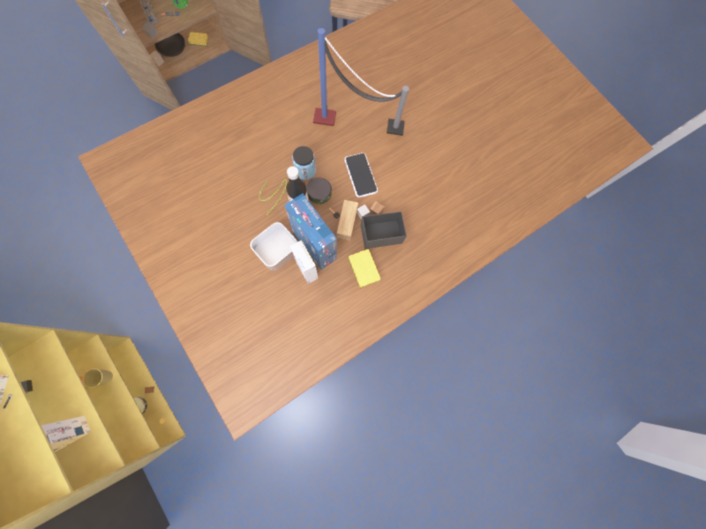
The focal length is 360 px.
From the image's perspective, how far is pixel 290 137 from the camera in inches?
50.01

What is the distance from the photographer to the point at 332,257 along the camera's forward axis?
1.097m

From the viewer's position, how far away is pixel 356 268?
112.9 cm

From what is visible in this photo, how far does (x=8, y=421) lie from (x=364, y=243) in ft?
3.649

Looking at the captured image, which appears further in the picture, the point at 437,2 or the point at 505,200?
the point at 437,2

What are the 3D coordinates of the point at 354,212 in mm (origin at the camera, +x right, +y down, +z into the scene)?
(4, -168, 1162)

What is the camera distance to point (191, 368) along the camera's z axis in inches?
68.41

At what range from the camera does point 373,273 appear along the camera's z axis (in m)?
1.128

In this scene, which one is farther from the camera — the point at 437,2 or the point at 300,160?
the point at 437,2

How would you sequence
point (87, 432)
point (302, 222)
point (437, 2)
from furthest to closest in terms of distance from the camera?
point (437, 2) > point (87, 432) > point (302, 222)

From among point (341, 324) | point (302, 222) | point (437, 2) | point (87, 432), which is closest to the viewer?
point (302, 222)

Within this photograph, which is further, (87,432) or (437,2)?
(437,2)

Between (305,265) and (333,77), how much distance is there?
802 mm

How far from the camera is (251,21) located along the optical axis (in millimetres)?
1929

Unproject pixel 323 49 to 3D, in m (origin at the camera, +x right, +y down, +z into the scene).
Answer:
(-0.083, -0.602, 1.000)

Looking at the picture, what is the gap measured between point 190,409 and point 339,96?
154.0 cm

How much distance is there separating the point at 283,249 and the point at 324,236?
250 millimetres

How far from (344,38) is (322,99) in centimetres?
39.8

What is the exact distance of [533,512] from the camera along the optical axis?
1.650 meters

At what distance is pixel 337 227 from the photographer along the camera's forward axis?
3.909 feet

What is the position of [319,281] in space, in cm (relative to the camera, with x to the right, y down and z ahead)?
(-10.9, 5.5, 114.1)

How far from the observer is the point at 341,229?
1144 millimetres

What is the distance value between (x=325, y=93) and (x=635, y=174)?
80.47 inches
